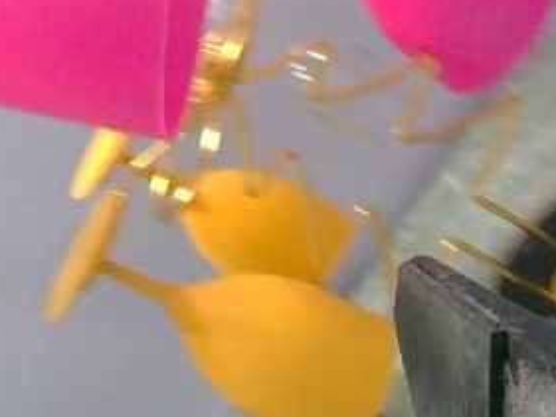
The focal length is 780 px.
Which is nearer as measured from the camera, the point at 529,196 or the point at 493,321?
the point at 493,321

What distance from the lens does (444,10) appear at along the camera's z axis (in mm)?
430

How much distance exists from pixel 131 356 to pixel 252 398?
16.60 inches

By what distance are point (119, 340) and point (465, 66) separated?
1.561 ft

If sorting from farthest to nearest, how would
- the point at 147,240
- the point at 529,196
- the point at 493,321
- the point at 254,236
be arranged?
the point at 147,240, the point at 529,196, the point at 254,236, the point at 493,321

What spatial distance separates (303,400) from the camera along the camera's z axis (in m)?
0.393

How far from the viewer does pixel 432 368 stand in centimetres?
13.3

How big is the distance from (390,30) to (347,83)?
277 mm

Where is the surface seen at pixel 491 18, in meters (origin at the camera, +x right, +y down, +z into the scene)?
(0.116, -0.104, 0.435)

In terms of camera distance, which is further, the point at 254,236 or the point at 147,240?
the point at 147,240

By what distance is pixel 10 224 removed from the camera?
71.3cm

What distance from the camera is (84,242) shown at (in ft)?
1.316

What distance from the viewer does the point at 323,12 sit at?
0.699 metres

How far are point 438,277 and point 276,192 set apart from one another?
369 mm

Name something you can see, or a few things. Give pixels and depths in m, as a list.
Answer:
- rack [222,68]: 0.376 m

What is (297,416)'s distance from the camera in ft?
1.302

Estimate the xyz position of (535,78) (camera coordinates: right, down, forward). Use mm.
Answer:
(216, -111, 679)

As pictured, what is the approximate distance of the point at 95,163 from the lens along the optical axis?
0.462m
